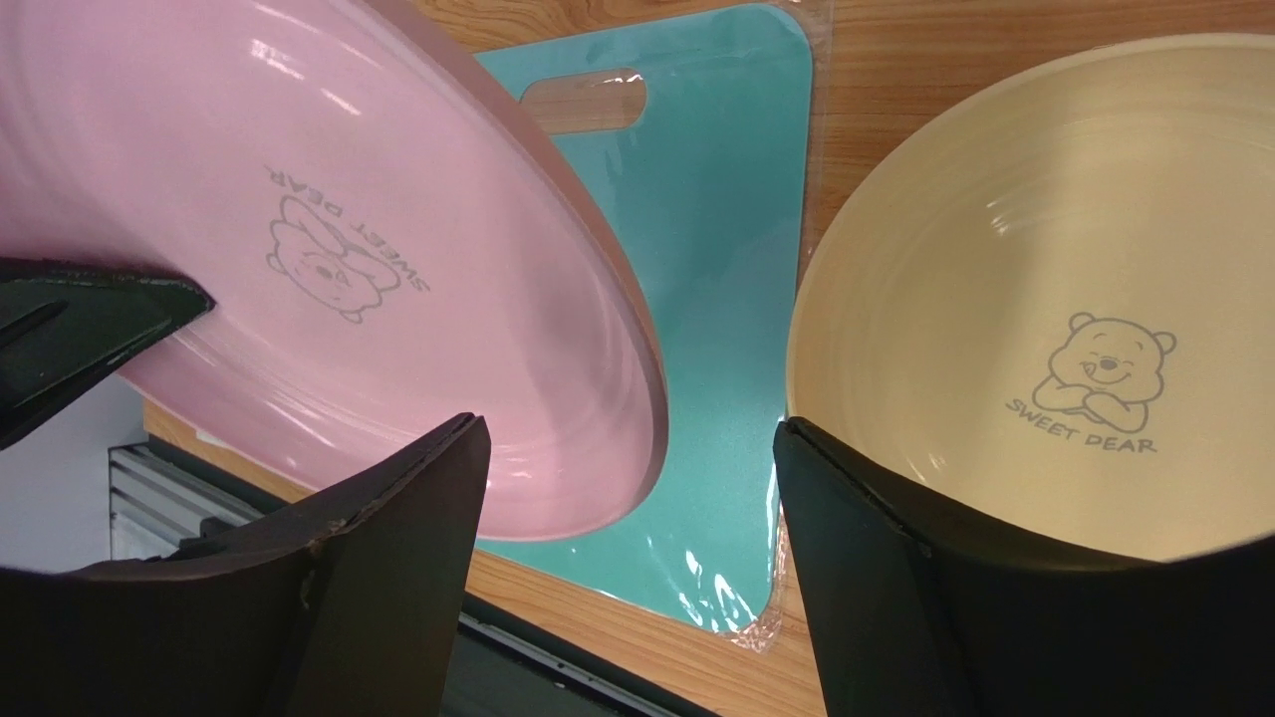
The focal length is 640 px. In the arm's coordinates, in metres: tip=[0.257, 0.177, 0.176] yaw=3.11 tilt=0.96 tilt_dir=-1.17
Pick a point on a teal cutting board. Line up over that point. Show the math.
Teal cutting board: at (718, 225)
Spot straight below the gripper: (780, 390)
Gap right in the picture ~ -0.047 m
Gap up in the picture ~ 0.074 m
Picture right, in the arm's axes = (cos(yaw), sin(yaw)) = (cos(3.11), sin(3.11)) = (-1.000, 0.032)
Picture up, in the arm's axes = (-sin(yaw), cos(yaw)) = (-0.032, -1.000)
Move = gap right * picture right + gap up * picture up = -0.047 * (-1.000, 0.032) + 0.074 * (-0.032, -1.000) = (0.045, -0.076) m
Target = tip + move = (0.257, 0.177) + (0.045, -0.076) = (0.302, 0.101) m
Length of the move = sqrt(0.045**2 + (-0.076)**2) = 0.088 m
Already lined up (within 0.02 m)? 0.088 >= 0.02, so no
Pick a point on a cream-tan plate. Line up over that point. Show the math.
Cream-tan plate: at (1047, 344)
Spot straight below the gripper: (780, 390)
Gap right in the picture ~ 0.086 m
Gap up in the picture ~ 0.018 m
Picture right, in the arm's axes = (cos(yaw), sin(yaw)) = (cos(3.11), sin(3.11)) = (-1.000, 0.032)
Picture up, in the arm's axes = (-sin(yaw), cos(yaw)) = (-0.032, -1.000)
Move = gap right * picture right + gap up * picture up = 0.086 * (-1.000, 0.032) + 0.018 * (-0.032, -1.000) = (-0.087, -0.015) m
Target = tip + move = (0.257, 0.177) + (-0.087, -0.015) = (0.170, 0.162) m
Length of the move = sqrt((-0.087)**2 + (-0.015)**2) = 0.088 m
Already lined up (within 0.02 m)? 0.088 >= 0.02, so no
